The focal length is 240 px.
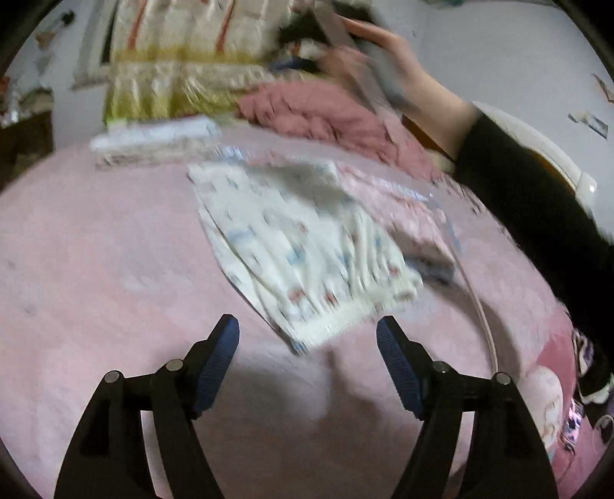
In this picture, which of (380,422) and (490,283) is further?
(490,283)

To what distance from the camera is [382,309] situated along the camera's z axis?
0.21m

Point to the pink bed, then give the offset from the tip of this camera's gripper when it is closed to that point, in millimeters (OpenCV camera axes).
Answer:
[115,269], offset (-188, -22, 47)

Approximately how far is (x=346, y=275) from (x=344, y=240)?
5.4cm

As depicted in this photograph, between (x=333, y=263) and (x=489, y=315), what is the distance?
0.23 meters

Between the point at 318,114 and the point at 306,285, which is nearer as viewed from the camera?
the point at 306,285

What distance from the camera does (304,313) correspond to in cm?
19.0

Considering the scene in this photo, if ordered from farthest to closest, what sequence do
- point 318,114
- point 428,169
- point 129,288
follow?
point 318,114 > point 428,169 > point 129,288

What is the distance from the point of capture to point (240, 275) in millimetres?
213

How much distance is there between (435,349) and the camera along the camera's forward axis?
18.4 cm

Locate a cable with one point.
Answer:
(484, 319)

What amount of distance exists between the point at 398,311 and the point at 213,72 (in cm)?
131.7

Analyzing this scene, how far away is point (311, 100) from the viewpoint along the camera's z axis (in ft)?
2.96

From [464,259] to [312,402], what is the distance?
36.0 cm

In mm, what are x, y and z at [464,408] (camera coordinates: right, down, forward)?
(55, 53, 55)

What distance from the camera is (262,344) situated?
6.43 inches

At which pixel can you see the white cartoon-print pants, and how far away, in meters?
(307, 246), 0.254 meters

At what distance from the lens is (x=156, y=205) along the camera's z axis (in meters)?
0.29

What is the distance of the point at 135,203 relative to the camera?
0.28 meters

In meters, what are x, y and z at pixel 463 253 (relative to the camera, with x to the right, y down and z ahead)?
(0.295, -0.005, 0.371)
